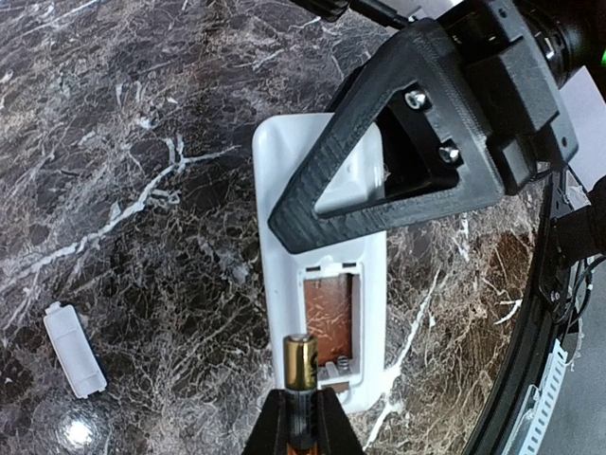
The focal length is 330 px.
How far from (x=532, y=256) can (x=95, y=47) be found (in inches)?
20.31

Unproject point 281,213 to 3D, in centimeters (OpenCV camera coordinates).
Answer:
(-0.4, -0.5, 10.5)

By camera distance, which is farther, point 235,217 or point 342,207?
point 235,217

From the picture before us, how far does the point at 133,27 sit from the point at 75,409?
32.7 cm

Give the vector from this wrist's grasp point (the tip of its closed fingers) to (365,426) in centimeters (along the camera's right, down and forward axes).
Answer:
(4.7, 8.6, 10.6)

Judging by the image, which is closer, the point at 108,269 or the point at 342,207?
the point at 342,207

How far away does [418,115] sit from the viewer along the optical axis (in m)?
0.097

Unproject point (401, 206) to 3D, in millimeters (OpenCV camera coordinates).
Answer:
(35, -7, 104)

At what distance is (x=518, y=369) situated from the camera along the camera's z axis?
0.255 metres

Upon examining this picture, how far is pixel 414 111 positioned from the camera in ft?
0.317

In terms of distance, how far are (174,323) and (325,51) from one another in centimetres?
29.7

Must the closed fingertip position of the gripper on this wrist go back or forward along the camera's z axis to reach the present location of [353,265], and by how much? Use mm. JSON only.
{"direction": "forward", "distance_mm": 25}

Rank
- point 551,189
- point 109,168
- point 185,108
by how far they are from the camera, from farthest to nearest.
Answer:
point 551,189
point 185,108
point 109,168

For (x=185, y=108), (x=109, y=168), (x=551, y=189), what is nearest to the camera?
(x=109, y=168)

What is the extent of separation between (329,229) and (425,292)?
179 millimetres

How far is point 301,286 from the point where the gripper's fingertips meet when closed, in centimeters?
4.1

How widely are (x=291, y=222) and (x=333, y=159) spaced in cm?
2.4

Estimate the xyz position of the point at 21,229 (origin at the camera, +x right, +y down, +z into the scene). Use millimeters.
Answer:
(-190, 1, 170)

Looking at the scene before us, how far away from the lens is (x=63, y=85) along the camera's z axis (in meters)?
0.211

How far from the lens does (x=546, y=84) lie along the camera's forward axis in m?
0.073

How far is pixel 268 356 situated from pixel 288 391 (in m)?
0.118

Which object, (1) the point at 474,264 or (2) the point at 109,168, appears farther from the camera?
(1) the point at 474,264

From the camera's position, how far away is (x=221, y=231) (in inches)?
8.48

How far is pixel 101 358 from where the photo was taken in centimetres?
16.5

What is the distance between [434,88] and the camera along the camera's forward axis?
89mm

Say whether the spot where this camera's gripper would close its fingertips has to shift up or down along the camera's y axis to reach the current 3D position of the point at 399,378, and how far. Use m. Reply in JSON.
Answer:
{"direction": "down", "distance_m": 0.058}

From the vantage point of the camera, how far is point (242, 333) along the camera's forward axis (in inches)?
7.78
